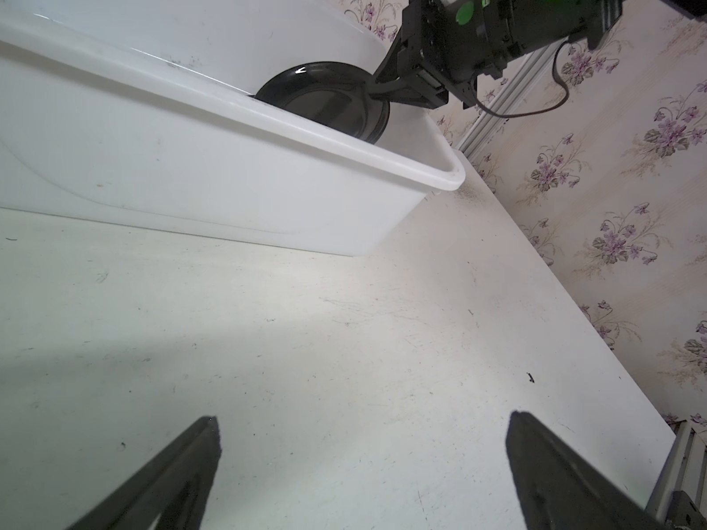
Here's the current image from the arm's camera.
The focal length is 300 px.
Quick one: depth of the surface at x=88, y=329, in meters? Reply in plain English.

The surface at x=88, y=329 sits 0.202 meters from the camera.

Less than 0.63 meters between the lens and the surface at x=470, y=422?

Yes

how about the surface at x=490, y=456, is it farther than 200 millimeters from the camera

Yes

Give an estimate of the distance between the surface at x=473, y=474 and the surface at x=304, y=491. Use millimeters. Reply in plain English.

A straight line from the surface at x=473, y=474 to the surface at x=304, y=491 would be 161 millimeters long.

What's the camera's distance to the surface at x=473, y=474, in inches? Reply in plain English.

The surface at x=473, y=474 lies at roughly 10.7 inches from the camera.

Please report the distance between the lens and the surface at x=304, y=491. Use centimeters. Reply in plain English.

From the viewpoint of this photo, the surface at x=304, y=491 is 20.6 centimeters away.

